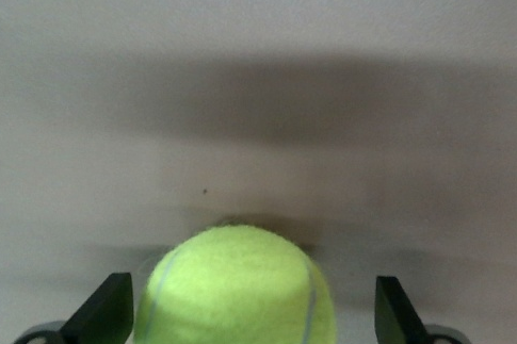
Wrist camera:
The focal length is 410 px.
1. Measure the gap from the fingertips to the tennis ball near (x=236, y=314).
The fingertips are 1.7 in from the tennis ball near (x=236, y=314).
